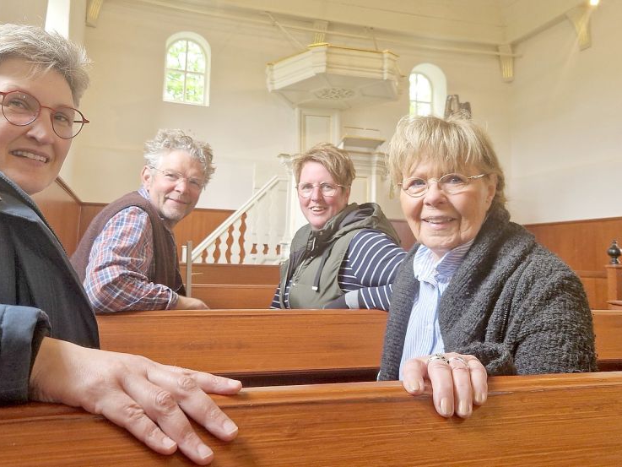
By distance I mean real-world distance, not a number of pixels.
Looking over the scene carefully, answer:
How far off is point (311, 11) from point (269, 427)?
962 centimetres

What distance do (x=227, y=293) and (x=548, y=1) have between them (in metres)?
9.43

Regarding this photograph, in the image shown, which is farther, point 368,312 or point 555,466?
point 368,312

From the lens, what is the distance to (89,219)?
7.58 metres

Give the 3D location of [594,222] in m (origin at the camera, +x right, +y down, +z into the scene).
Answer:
(4.91, -0.19, 8.69)

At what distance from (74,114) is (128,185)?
7638mm

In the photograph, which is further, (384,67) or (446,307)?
(384,67)

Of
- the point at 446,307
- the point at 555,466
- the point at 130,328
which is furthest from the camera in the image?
the point at 130,328

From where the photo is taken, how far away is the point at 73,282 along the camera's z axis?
0.86 m

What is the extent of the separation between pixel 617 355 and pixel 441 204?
128cm

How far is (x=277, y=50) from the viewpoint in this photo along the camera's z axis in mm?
9271

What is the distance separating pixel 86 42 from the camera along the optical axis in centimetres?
802

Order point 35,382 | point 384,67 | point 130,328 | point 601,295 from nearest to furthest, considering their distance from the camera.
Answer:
point 35,382
point 130,328
point 601,295
point 384,67

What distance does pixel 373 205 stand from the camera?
2199 mm

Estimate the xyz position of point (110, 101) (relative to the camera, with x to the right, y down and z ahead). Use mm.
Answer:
(-3340, -2197, 8219)

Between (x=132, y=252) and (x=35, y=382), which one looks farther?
(x=132, y=252)

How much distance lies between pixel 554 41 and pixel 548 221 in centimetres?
341

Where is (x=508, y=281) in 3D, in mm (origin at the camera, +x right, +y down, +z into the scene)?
(426, 104, 1081)

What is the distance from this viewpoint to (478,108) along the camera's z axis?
10.3 metres

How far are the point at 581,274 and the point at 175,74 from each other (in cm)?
713

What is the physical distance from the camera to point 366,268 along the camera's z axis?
1964 millimetres

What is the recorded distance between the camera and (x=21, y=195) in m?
0.80

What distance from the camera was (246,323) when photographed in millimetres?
1632
